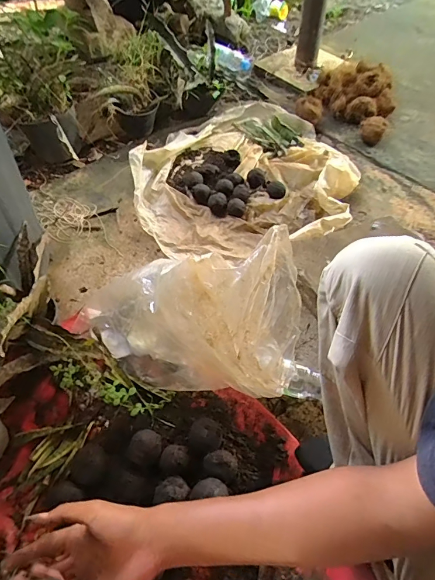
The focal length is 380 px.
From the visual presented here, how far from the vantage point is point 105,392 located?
2.209ft

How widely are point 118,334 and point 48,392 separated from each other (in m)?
0.173

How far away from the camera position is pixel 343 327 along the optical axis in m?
0.367

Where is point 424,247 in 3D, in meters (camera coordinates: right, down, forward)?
(0.199, -0.041, 0.371)

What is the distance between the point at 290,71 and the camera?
1453 mm

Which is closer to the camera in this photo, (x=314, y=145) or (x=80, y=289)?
(x=80, y=289)

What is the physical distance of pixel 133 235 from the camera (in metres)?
1.016

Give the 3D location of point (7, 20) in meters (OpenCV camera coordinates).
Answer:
(-0.600, -0.772, 1.102)

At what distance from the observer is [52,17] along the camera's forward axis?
3.604ft

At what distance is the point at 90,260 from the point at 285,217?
1.689 feet

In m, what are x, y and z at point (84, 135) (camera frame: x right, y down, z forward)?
(-0.435, -0.506, 1.258)

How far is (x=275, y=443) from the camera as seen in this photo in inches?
26.79

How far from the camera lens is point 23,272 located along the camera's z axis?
757mm

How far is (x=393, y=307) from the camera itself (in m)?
0.353

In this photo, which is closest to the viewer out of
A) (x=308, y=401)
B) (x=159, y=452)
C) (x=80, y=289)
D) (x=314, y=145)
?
(x=159, y=452)

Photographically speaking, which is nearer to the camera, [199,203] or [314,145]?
[199,203]

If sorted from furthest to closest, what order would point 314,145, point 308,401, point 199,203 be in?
point 314,145 → point 199,203 → point 308,401

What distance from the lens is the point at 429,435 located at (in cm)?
34.2

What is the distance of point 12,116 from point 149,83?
432 mm

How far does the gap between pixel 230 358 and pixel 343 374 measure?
0.228m

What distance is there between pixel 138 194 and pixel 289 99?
73.0 cm

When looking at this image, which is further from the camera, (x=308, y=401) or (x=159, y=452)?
(x=308, y=401)

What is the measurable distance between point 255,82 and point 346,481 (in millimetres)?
1558
